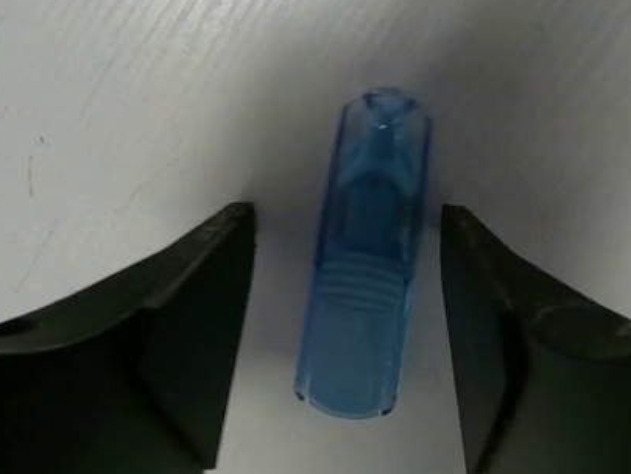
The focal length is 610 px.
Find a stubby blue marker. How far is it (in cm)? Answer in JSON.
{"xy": [373, 209], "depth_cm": 13.7}
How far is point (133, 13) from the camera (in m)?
0.134
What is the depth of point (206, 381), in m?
0.106
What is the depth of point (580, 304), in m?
0.086
